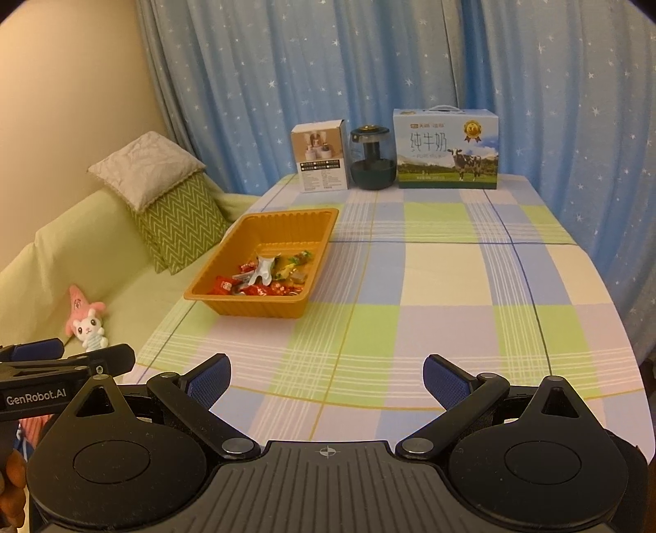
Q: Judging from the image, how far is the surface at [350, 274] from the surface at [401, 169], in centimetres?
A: 38.1 centimetres
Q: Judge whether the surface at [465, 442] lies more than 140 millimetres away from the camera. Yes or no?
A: no
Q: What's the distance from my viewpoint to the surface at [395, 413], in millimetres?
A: 324 millimetres
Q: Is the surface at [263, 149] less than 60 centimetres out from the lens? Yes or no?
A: no
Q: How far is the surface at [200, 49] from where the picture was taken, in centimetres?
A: 103.1 centimetres
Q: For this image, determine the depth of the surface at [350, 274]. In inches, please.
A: 21.1 inches
